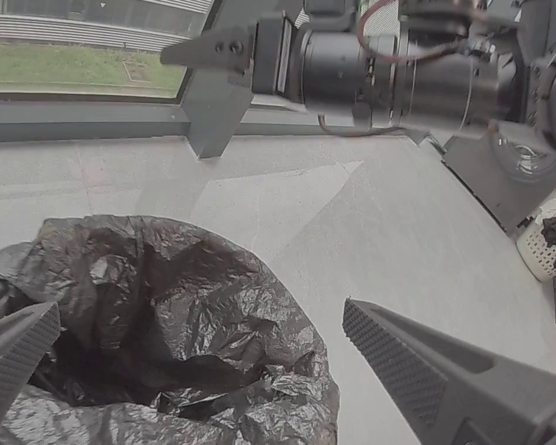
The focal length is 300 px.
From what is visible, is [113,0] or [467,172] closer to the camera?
[113,0]

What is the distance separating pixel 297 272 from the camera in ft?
2.04

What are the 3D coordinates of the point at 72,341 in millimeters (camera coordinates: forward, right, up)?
(186, -142, -95)

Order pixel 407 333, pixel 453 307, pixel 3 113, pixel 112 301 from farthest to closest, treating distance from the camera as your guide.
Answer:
1. pixel 453 307
2. pixel 3 113
3. pixel 112 301
4. pixel 407 333

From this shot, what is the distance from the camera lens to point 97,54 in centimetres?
45.4

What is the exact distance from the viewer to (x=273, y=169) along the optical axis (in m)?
0.79

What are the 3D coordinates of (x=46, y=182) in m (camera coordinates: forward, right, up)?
(0.411, -0.383, 0.053)

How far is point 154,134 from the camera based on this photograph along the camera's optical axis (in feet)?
2.01

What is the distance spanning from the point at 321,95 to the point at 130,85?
553 millimetres

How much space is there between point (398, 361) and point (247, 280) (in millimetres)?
174

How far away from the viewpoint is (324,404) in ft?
0.68

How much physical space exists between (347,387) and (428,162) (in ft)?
4.85

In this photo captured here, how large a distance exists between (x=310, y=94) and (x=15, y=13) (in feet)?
1.70

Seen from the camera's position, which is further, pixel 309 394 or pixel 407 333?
pixel 309 394

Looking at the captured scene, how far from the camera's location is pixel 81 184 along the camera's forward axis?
0.45m

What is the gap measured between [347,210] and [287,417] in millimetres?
714

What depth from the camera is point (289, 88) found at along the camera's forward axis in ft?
0.61

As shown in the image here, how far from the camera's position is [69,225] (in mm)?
172

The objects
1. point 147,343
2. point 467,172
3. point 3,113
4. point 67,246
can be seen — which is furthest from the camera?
point 467,172

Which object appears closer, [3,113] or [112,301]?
[112,301]

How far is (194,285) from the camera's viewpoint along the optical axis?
25.1 cm

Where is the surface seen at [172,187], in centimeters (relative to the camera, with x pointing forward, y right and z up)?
(56.9, -20.4, 6.4)

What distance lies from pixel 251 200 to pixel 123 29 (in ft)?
1.47
